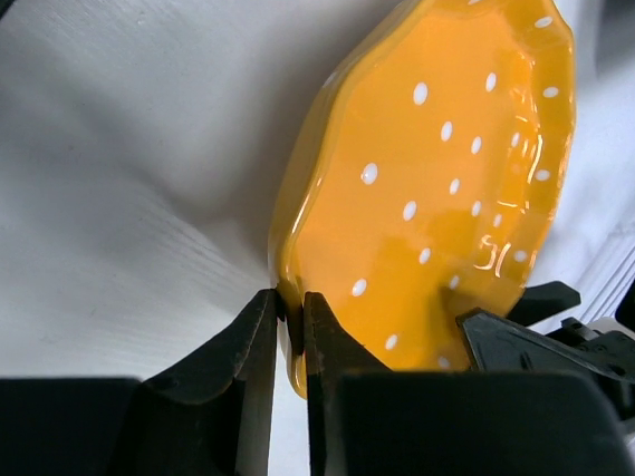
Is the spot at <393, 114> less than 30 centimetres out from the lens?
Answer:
Yes.
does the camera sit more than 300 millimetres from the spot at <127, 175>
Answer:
No.
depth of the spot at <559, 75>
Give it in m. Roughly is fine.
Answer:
Close to 0.20 metres.
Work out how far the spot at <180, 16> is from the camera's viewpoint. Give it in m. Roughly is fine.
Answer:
0.13 metres.
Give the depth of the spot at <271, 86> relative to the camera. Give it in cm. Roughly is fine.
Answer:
Somewhere near 15 centimetres.
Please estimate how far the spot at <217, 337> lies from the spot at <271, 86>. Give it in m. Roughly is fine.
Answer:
Straight line: 0.09 metres.
